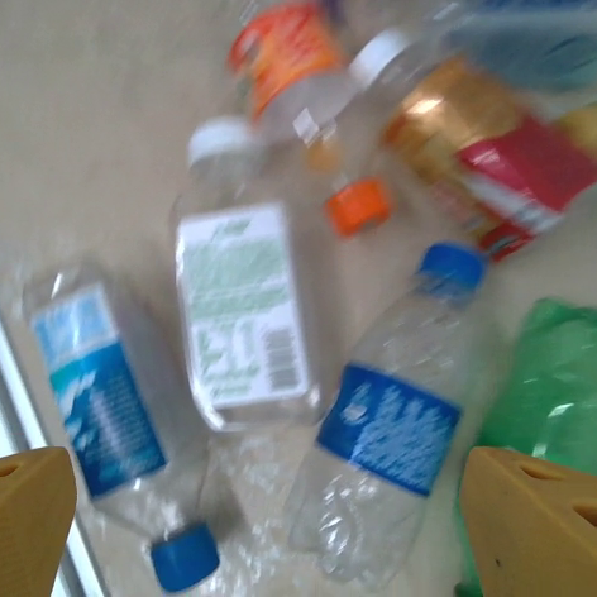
(1) Are the gripper and the blue label at (386, 425) aligned to within 4 centimetres?
[A] Yes
[B] No
Solution: B
(2) What's the approach-axis offset to the blue label at (386, 425) from the fingertips?
[A] 13.6 centimetres
[B] 6.3 centimetres
[C] 20.0 centimetres
[D] 9.3 centimetres
Solution: D
(3) Is the green bottle at (586, 385) on the gripper's right or left side?
[A] right
[B] left
Solution: A
(4) Does the end effector need a leftward or rightward shift to align with the labelled bottle at (133, 426)?
[A] left
[B] right
Solution: A
(5) tcp to the green bottle at (586, 385) along the approach axis, how far
[A] 9.8 centimetres
[B] 6.0 centimetres
Solution: A
